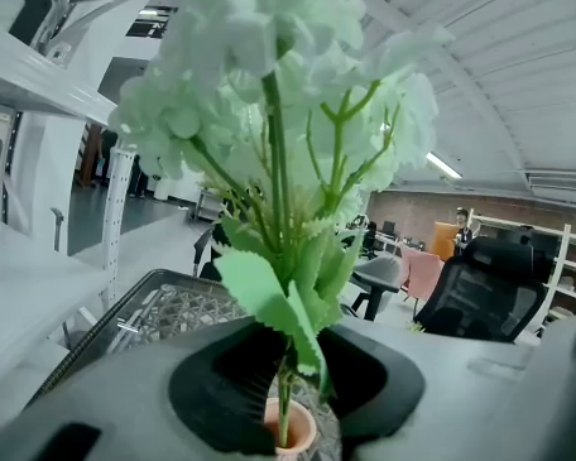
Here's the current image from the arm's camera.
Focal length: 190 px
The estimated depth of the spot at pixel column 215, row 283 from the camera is 515 millimetres.
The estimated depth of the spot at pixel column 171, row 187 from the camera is 3489 millimetres.
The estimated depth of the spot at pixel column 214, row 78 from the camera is 62 millimetres.
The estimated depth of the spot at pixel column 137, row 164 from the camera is 2667 millimetres.
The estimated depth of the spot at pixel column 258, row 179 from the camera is 86 millimetres.
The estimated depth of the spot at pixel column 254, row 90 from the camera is 65 millimetres.
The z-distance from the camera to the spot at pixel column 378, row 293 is 770 millimetres.
